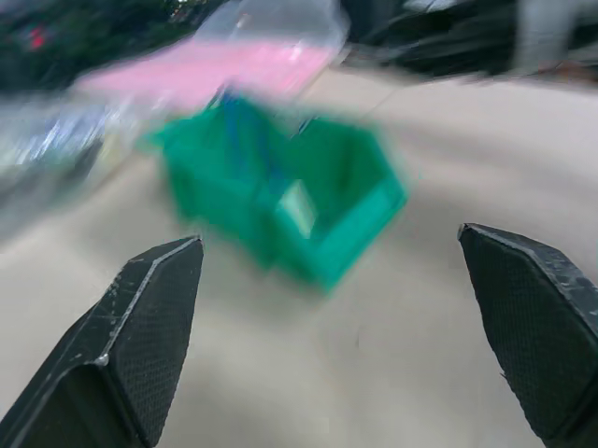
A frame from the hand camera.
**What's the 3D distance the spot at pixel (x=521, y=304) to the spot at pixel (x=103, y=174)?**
That's roughly 0.361m.

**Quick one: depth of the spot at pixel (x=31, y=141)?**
About 0.307m from the camera.

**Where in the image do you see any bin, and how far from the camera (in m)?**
(x=279, y=204), 0.237m

